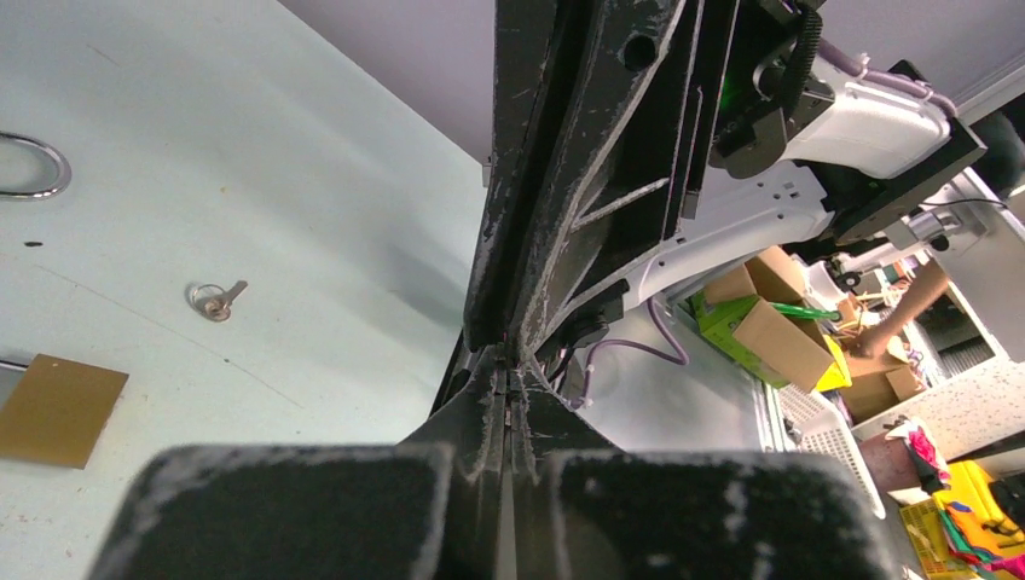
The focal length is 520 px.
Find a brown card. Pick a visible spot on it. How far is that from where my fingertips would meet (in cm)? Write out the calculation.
Where the fingertips would meet: pixel (510, 357), depth ≈ 14.9 cm
Brown card: pixel (53, 410), depth ≈ 28.1 cm
Forward = object depth − fingertip depth = 28.1 − 14.9 = 13.2 cm
Right of the fingertips ≈ -25.1 cm
Down from the fingertips ≈ 4.6 cm
Total distance = √(forward² + right² + down²) = √(13.2² + (-25.1)² + 4.6²) = 28.7 cm
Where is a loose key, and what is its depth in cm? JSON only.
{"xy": [215, 301], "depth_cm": 38.2}
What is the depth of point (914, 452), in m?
2.88
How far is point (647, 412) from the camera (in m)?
0.65
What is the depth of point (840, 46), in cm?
61.6
